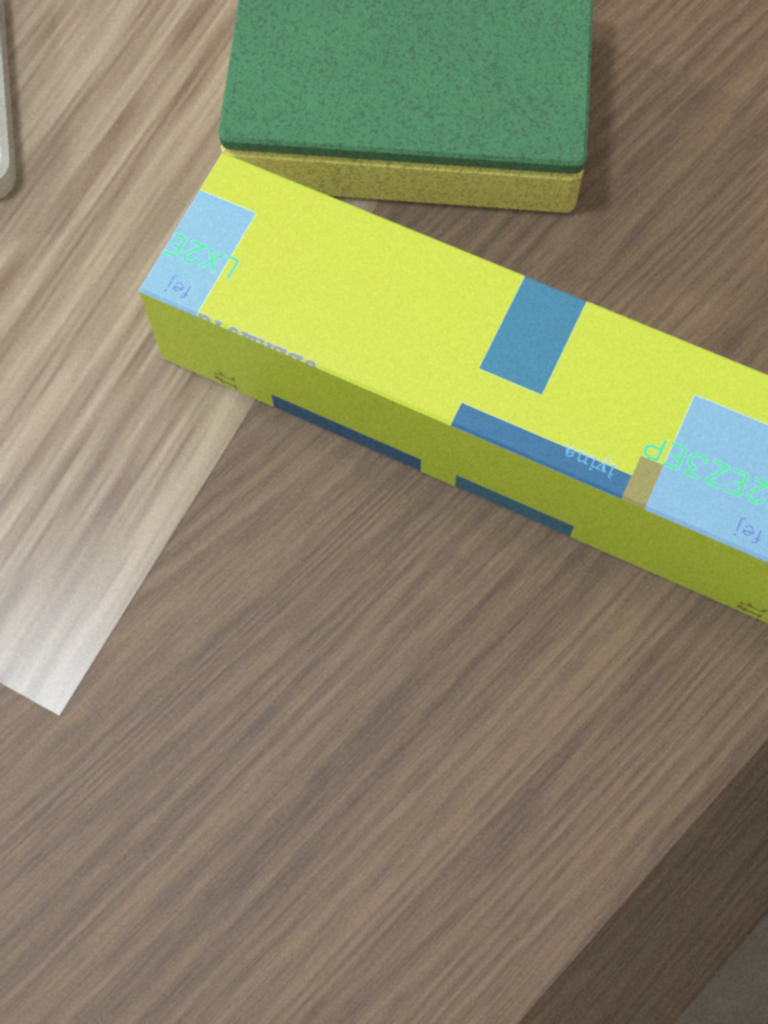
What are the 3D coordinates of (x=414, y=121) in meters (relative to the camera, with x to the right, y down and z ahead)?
(0.009, -0.115, 0.391)

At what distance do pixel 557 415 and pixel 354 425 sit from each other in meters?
0.061

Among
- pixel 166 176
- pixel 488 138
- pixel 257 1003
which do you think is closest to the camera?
pixel 257 1003

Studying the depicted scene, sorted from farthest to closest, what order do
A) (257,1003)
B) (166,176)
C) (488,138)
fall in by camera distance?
(166,176) > (488,138) > (257,1003)

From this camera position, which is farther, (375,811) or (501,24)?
(501,24)

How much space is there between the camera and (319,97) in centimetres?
39.4

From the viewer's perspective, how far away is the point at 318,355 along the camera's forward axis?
35.0 centimetres

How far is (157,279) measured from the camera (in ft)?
1.174

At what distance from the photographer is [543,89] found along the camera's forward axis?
395 mm

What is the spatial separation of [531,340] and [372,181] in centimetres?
8.7

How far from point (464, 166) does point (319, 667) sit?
152 mm

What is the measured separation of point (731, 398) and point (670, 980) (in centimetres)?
78.4

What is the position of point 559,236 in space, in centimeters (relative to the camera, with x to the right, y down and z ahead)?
(5.4, -8.5, 41.0)

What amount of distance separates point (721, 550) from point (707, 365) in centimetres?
4.9

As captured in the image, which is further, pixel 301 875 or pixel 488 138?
pixel 488 138

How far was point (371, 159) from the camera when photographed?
1.288 feet

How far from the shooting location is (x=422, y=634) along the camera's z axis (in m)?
0.367

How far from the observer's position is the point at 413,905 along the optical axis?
1.123 ft

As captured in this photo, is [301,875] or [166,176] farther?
[166,176]

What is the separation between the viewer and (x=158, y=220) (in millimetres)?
412

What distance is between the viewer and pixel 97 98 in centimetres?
42.8

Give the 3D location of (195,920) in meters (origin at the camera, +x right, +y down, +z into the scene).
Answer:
(-0.048, 0.105, 0.342)

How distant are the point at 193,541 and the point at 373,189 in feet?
0.400
